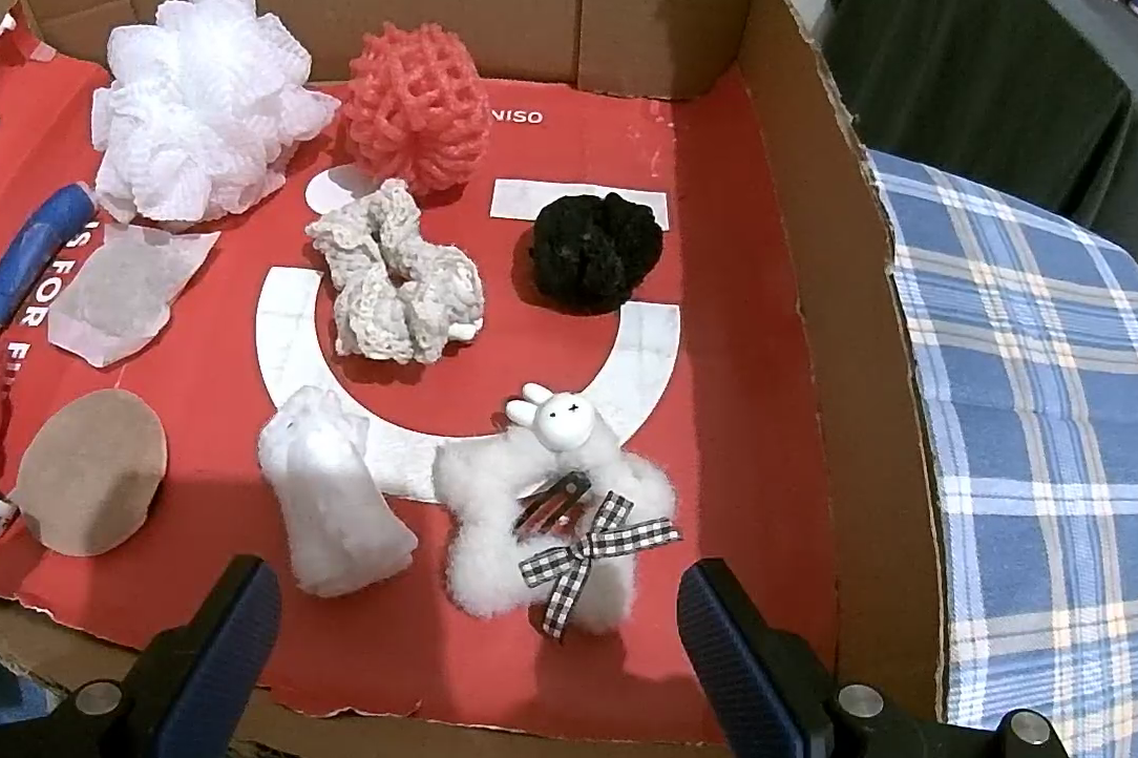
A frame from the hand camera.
- width across the black scrunchie (inches): 1.6
